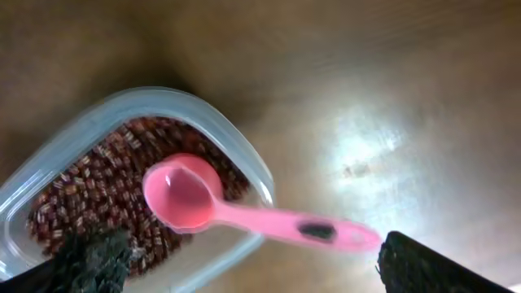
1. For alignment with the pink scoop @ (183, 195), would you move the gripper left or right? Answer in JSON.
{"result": "left"}
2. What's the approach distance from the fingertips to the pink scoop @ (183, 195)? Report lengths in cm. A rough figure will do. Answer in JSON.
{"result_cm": 7}
